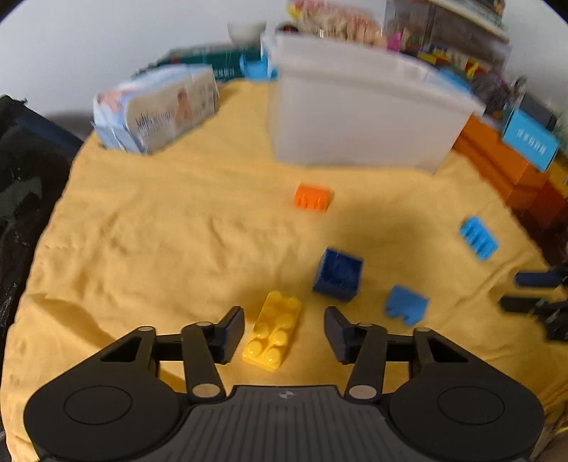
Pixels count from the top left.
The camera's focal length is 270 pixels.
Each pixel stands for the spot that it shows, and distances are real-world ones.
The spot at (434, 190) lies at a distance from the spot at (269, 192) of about 0.207m.
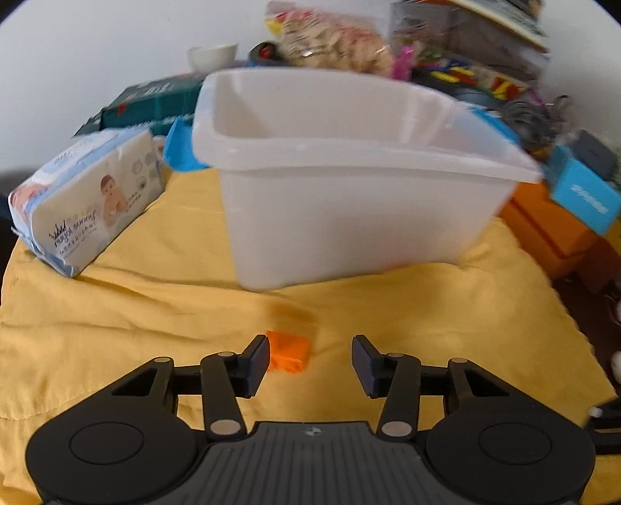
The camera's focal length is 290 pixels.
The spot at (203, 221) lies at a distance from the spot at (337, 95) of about 0.188m.
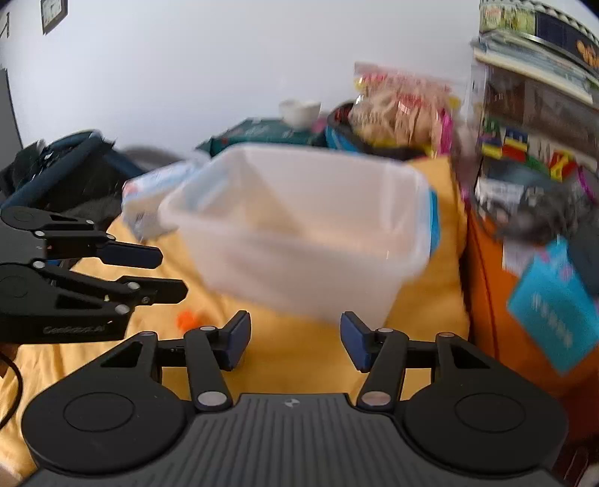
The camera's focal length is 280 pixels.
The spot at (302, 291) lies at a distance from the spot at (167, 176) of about 0.315m.
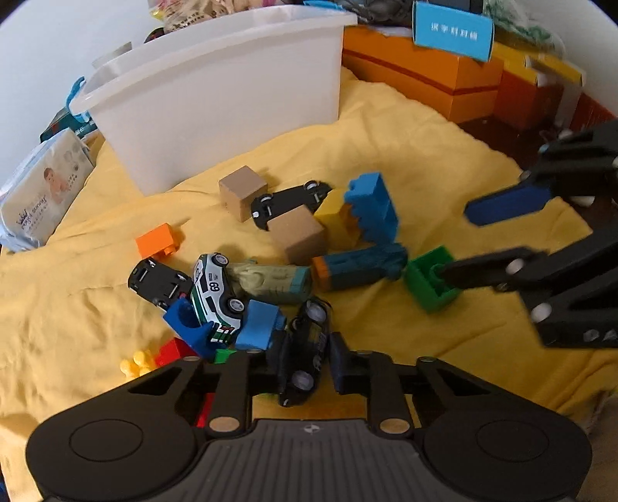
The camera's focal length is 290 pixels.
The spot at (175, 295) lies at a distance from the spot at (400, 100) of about 0.330m.
